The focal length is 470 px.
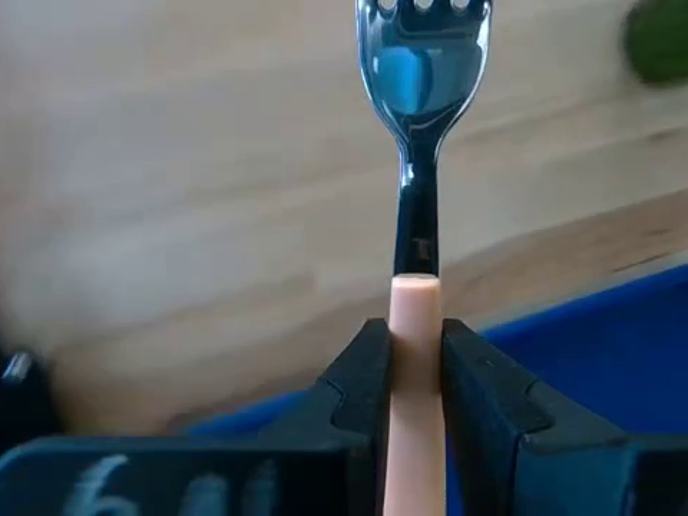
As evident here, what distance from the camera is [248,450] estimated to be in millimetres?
36

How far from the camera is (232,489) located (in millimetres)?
37

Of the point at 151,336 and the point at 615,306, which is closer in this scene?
the point at 151,336

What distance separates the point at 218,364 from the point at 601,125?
0.962 ft

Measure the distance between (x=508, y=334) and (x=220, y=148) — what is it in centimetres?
20.9

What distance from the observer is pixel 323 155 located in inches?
10.96

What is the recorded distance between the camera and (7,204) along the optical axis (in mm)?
258

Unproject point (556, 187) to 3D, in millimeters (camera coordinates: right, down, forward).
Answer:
(143, -48, 302)

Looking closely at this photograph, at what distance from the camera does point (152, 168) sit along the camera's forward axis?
266mm

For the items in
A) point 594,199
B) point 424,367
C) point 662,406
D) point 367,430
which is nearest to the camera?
point 367,430

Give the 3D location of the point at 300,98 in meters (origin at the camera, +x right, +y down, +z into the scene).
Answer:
(-0.025, -0.093, 0.273)

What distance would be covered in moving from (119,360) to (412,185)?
23.8cm

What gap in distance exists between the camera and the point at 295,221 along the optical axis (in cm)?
28.1

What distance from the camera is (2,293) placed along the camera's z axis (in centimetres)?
26.3

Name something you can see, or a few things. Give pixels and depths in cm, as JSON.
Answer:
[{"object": "fork", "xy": [413, 171], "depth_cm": 10.2}]

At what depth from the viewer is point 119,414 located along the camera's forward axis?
27.9 centimetres

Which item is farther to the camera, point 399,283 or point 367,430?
point 399,283

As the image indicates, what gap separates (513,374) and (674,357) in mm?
343
